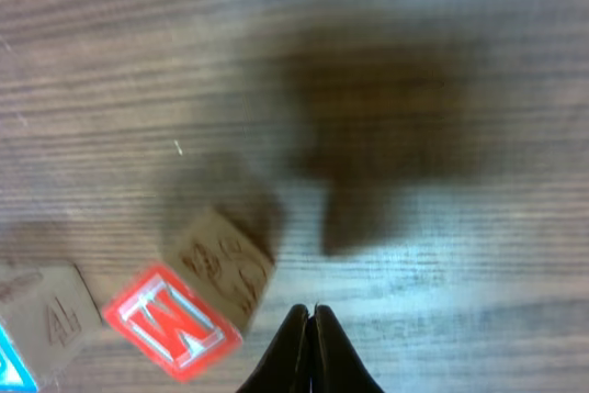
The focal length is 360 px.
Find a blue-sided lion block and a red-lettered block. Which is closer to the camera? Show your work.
Blue-sided lion block: pixel (31, 319), depth: about 11.6 cm
Red-lettered block: pixel (182, 311), depth: about 9.4 cm
Comparison: 9.4 < 11.6
Answer: red-lettered block
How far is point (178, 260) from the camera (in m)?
0.094
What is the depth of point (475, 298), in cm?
10.7
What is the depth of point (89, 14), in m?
0.095
